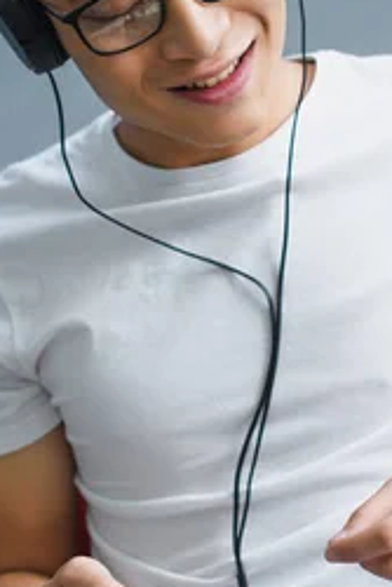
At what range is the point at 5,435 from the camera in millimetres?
1297

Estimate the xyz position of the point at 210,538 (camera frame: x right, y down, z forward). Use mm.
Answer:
(11, 186, 1231)

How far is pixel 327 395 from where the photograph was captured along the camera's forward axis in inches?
47.7

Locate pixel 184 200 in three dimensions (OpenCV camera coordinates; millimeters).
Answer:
(-9, -71, 1236)

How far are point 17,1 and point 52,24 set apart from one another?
3cm

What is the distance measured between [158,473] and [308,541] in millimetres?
131

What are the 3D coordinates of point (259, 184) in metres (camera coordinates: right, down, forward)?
(0.05, -0.08, 1.23)

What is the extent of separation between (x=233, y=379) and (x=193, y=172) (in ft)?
0.53

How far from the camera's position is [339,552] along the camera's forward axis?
3.39ft

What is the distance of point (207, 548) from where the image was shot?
123 centimetres

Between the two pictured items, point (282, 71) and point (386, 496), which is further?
point (282, 71)

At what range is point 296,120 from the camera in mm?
1250

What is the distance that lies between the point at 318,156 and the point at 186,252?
0.41ft

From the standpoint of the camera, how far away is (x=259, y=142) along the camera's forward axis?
49.1 inches

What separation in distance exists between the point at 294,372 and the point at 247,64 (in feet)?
0.76

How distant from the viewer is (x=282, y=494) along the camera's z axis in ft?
3.97

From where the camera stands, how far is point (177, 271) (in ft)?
4.07

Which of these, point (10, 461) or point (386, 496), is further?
point (10, 461)

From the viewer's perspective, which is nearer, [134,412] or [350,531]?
[350,531]

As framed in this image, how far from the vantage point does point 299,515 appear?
1.21 meters

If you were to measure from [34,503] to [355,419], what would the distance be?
281mm
